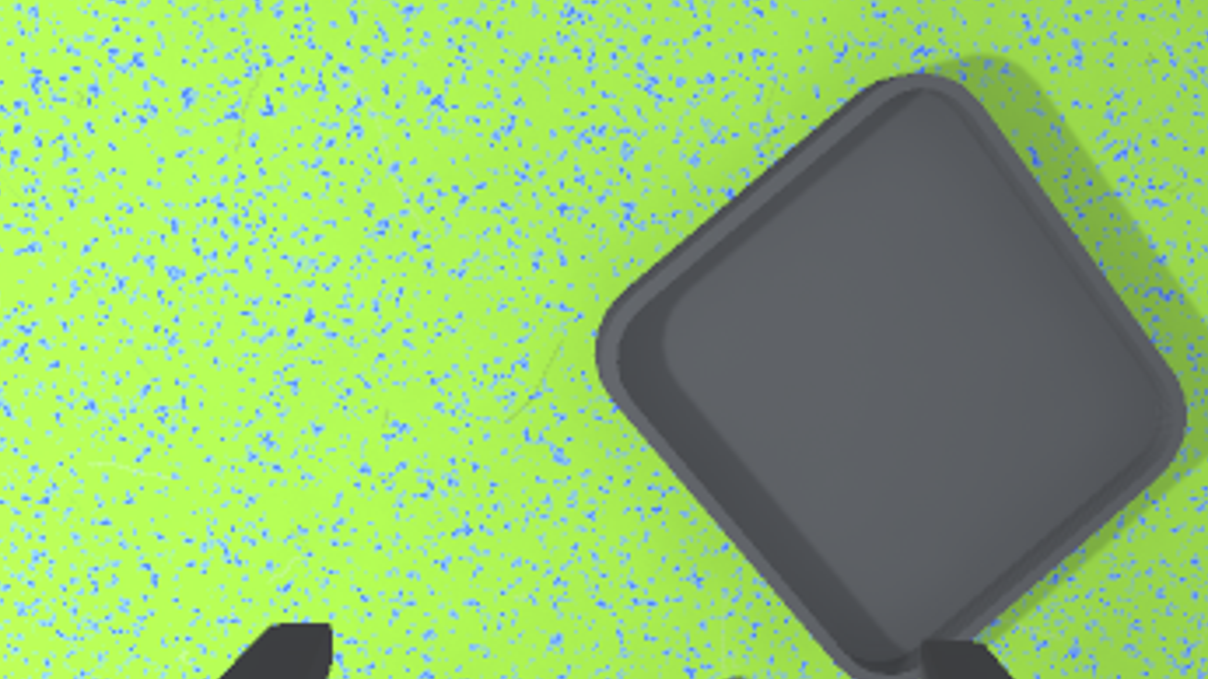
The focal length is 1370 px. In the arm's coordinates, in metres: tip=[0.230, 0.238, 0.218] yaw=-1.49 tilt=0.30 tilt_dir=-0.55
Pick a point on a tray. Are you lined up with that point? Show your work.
Tray: at (894, 376)
Where the gripper would land: (510, 399)
Offset right in the image: about 0.088 m
Offset up in the image: about 0.005 m
Image right, in the arm's axes = (cos(yaw), sin(yaw)) = (cos(-1.49), sin(-1.49)) = (0.081, -0.997)
Image up, in the arm's axes = (-sin(yaw), cos(yaw)) = (0.997, 0.081)
Move = offset right * image right + offset up * image up = 0.088 * (0.081, -0.997) + 0.005 * (0.997, 0.081) = (0.012, -0.087) m
Target = tip + move = (0.230, 0.238) + (0.012, -0.087) = (0.242, 0.151) m
Distance to move = sqrt(0.012^2 + (-0.087)^2) = 0.088 m
Lined up (within 0.02 m)? 0.088 >= 0.02, so no
